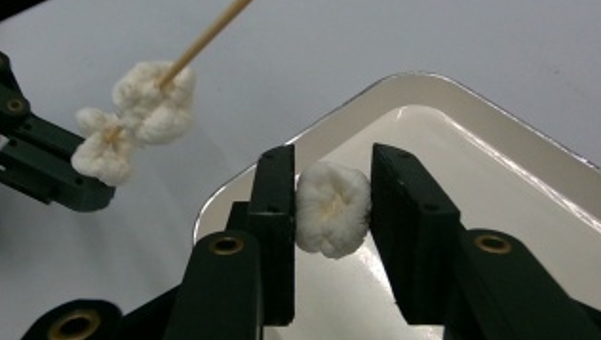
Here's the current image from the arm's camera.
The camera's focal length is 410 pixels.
> the dish located at column 562, row 152 further from lens than the surface at column 523, row 255
Write 1 for yes and 0 for no.
1
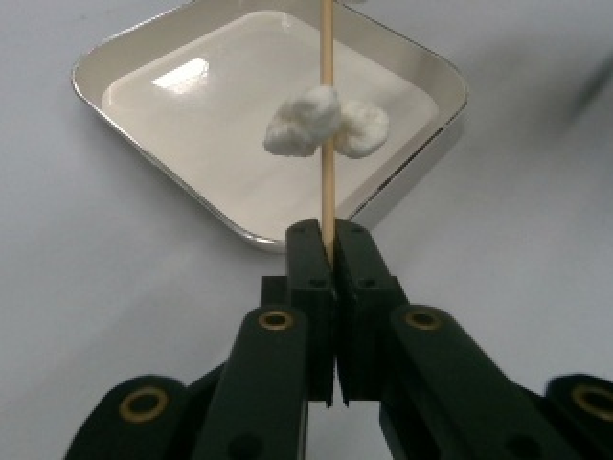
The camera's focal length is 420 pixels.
> the white square dish located at column 79, row 77 further from lens than the surface at column 230, row 83
Write 1 for yes and 0 for no.
0
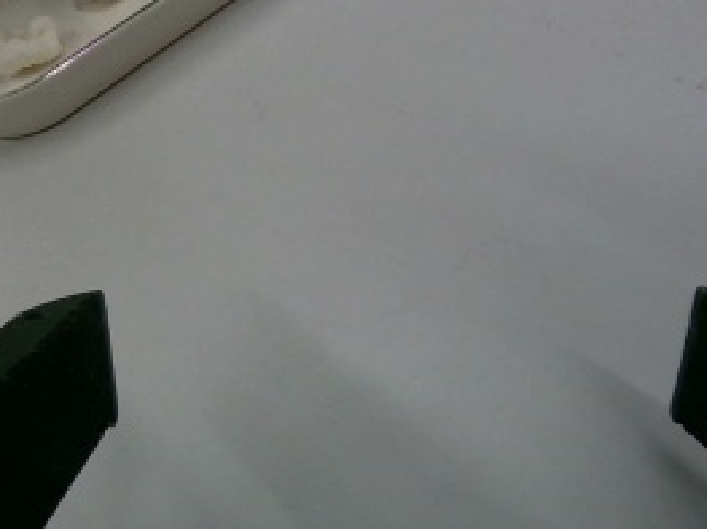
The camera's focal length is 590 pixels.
> the tray located at column 103, row 73 further from lens than the surface at column 625, row 232
Write 1 for yes and 0 for no.
1
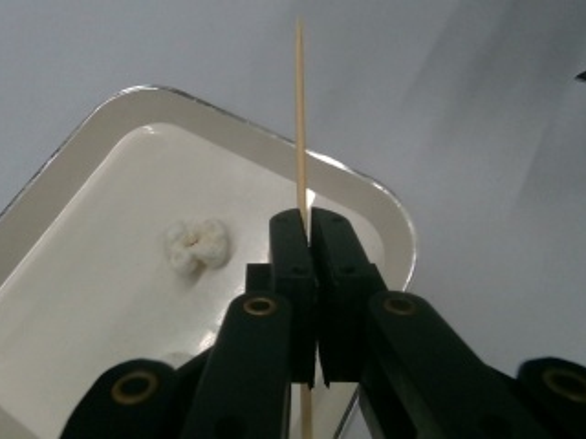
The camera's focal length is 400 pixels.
> the surface at column 535, row 328 further from lens than the surface at column 422, row 127
Write 1 for yes and 0 for no.
0
